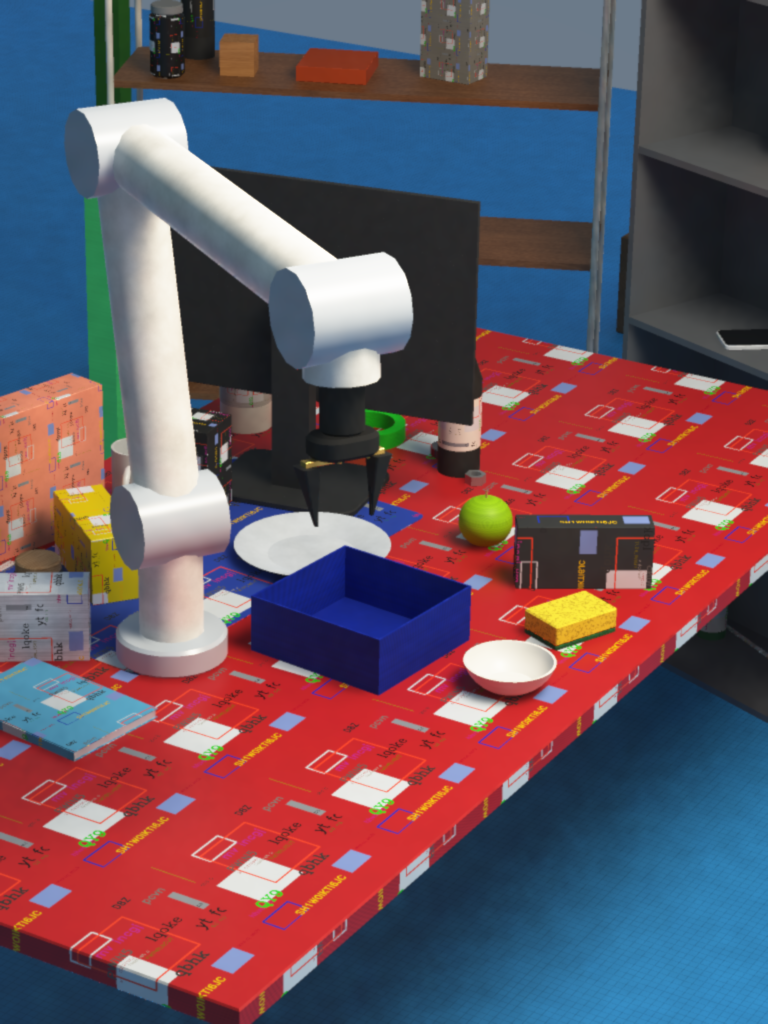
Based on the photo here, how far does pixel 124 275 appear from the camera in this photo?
3.182 metres

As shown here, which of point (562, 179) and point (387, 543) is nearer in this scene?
point (387, 543)

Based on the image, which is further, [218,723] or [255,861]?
[218,723]

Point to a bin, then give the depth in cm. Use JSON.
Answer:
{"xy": [365, 609], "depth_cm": 346.7}

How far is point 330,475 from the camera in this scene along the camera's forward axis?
3.836 meters

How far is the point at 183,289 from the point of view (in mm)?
3769

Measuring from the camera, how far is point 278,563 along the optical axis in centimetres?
358.2

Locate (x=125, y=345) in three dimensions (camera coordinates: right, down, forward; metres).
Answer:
(-0.299, -0.193, 3.204)

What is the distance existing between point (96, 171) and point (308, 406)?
2.254ft

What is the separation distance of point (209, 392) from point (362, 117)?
2.936m

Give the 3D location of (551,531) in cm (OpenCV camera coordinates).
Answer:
(21.2, 2.5, 350.5)

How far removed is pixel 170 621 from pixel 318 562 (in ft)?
0.772

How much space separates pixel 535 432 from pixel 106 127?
1089 millimetres

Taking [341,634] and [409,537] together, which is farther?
[409,537]

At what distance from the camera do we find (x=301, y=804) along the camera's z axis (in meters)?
3.023

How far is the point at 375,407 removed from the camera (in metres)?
3.730

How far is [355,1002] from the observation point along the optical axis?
3768 millimetres

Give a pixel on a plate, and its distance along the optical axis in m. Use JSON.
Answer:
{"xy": [305, 542], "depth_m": 3.644}

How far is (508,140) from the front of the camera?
7.620 metres
